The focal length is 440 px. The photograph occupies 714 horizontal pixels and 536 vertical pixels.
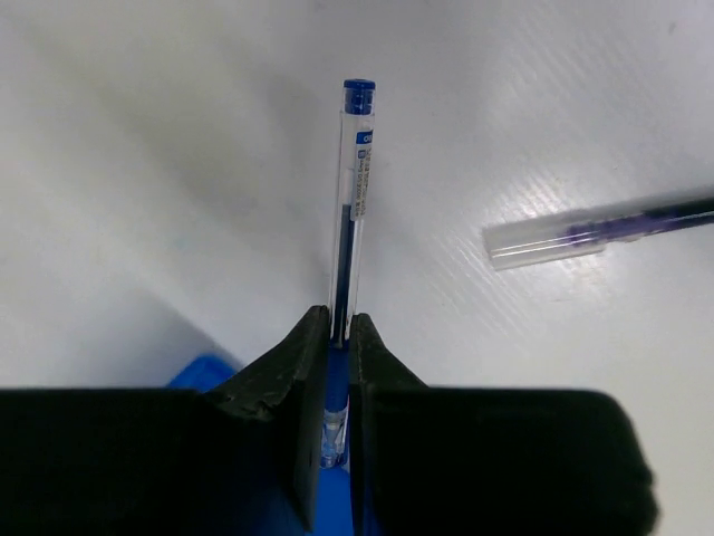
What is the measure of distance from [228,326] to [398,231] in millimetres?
103

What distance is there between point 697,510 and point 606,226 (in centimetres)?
17.5

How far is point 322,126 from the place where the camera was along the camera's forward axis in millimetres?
172

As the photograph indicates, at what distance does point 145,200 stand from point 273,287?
0.071 m

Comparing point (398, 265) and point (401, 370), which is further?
point (398, 265)

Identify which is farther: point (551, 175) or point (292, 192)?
point (292, 192)

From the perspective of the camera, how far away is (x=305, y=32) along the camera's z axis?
0.518ft

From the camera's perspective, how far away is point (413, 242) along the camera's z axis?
18.7 cm

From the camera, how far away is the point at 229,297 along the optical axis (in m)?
0.216

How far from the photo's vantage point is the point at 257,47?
0.534 ft

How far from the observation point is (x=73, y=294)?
0.233 metres

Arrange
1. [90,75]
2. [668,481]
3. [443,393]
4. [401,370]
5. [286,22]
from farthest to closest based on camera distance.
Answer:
[668,481] → [90,75] → [286,22] → [401,370] → [443,393]

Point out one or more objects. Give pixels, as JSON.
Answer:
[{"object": "blue-capped pen", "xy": [351, 212]}]

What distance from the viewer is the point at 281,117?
173mm

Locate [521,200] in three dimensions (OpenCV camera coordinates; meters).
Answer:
(0.065, -0.028, 0.172)

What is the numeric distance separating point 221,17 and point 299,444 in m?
0.157

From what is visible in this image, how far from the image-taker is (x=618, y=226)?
169 mm

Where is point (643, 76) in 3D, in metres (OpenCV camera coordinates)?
(0.097, -0.066, 0.147)
